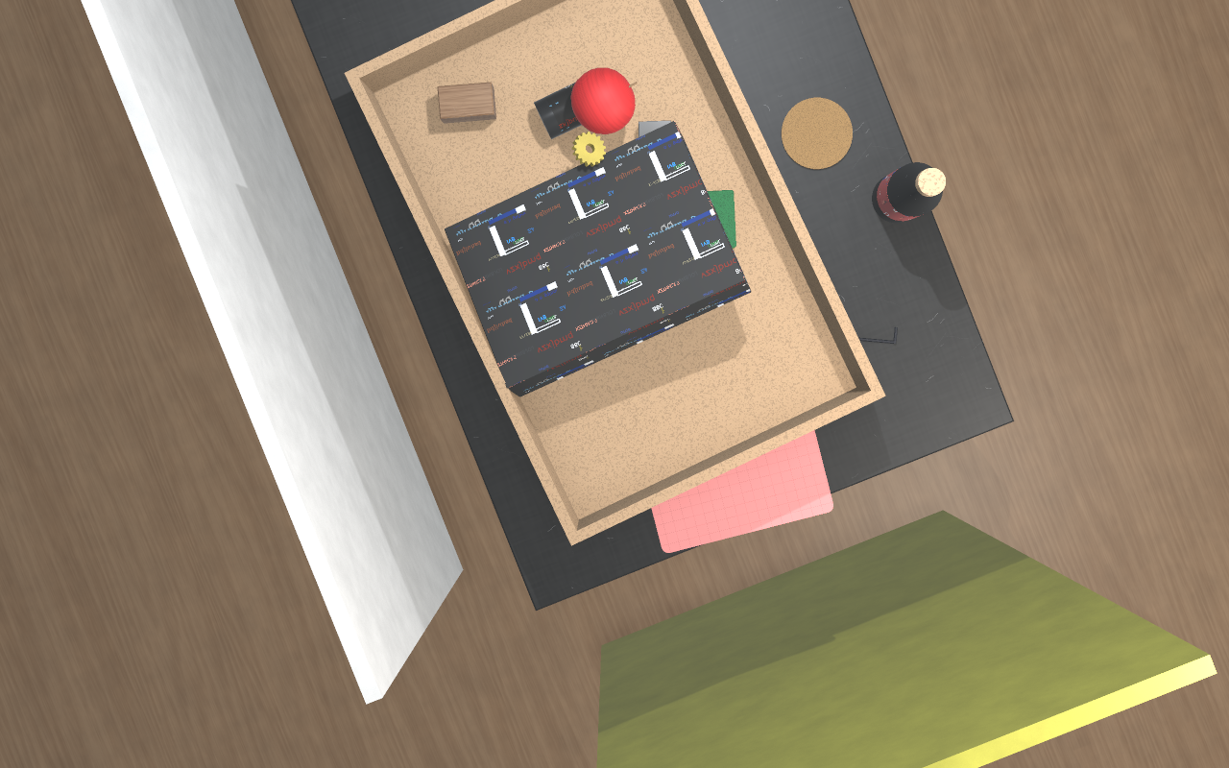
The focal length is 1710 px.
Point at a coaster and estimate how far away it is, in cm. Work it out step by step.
Location: (816, 132)
Endpoints: (782, 133), (852, 133)
Size in the image = 852 - 782 = 70 px
Real size ≈ 8.5 cm
Depth = focal length * real size / size in the image = 1710 * 8.5 / 70 = 207.6 cm
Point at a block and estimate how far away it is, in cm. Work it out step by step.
Location: (467, 102)
Endpoints: (439, 104), (495, 100)
Size in the image = sqrt((495 - 439)^2 + (104 - 100)^2) = 56 px
Real size ≈ 6.6 cm
Depth = focal length * real size / size in the image = 1710 * 6.6 / 56 = 201.5 cm
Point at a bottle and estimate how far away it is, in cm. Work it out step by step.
Location: (908, 192)
Endpoints: (897, 169), (921, 215)
Size in the image = sqrt((921 - 897)^2 + (215 - 169)^2) = 52 px
Real size ≈ 5.8 cm
Depth = focal length * real size / size in the image = 1710 * 5.8 / 52 = 190.7 cm
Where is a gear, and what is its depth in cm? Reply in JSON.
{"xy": [582, 150], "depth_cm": 197.0}
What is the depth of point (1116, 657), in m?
1.77
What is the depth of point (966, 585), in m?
2.37
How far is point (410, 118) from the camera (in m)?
2.06
